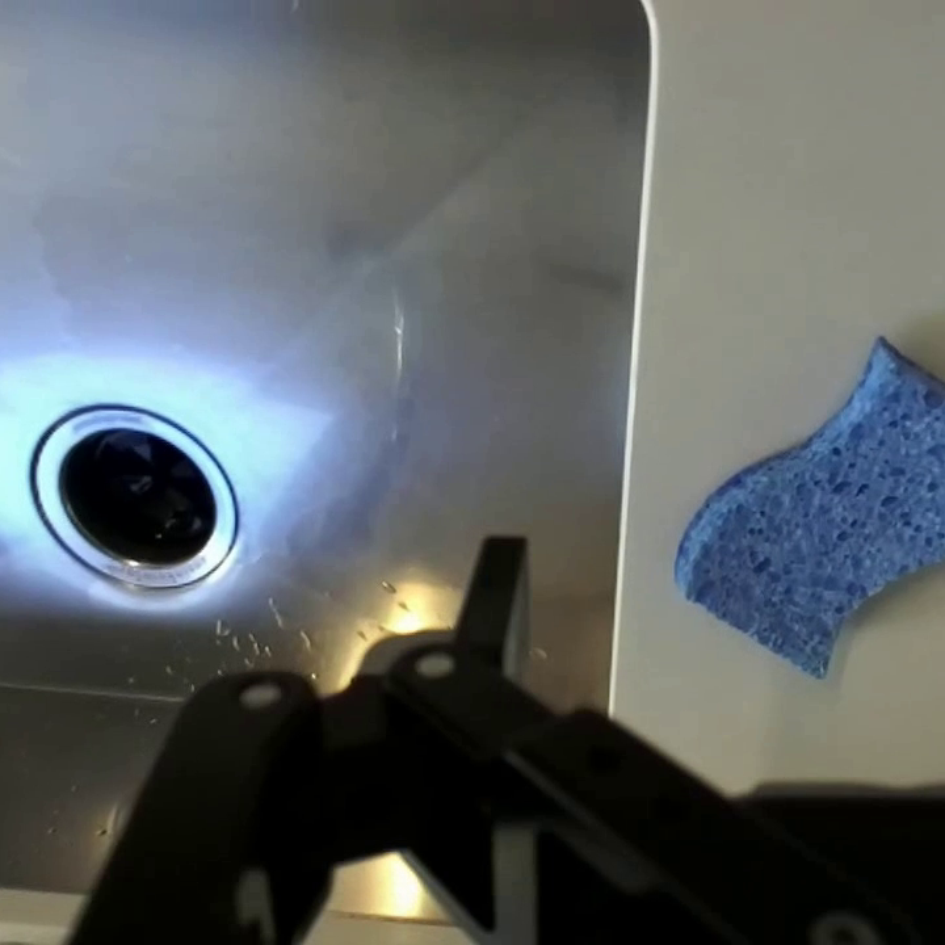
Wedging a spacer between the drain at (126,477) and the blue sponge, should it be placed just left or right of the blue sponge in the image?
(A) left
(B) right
A
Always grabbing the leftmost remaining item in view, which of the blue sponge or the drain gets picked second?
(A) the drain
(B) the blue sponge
B
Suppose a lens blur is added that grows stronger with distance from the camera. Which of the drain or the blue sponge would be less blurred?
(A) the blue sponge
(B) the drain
A
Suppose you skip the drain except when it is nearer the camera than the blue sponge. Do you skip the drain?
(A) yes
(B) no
A
